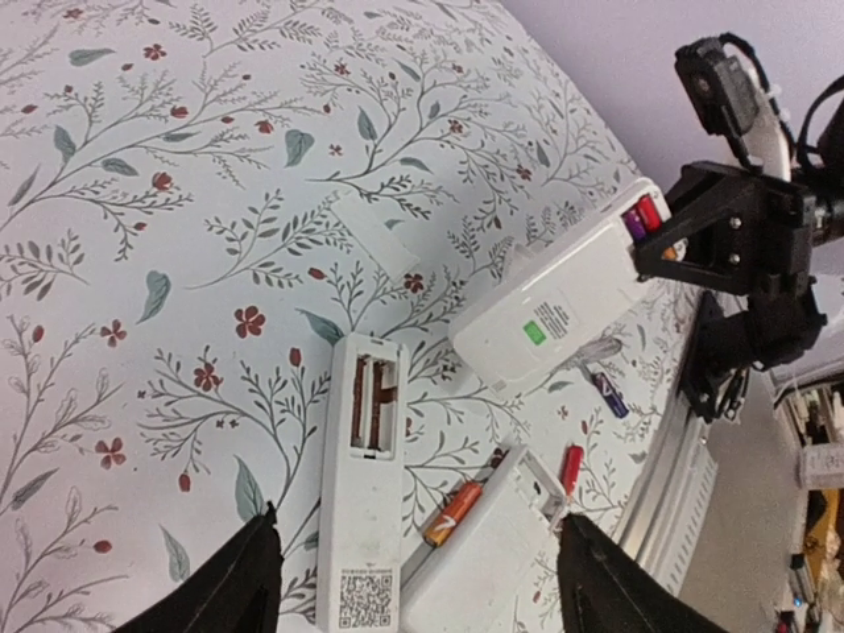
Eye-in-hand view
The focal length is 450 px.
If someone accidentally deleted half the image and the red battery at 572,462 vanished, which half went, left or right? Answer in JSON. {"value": "right"}
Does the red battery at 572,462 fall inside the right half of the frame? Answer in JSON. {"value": "yes"}
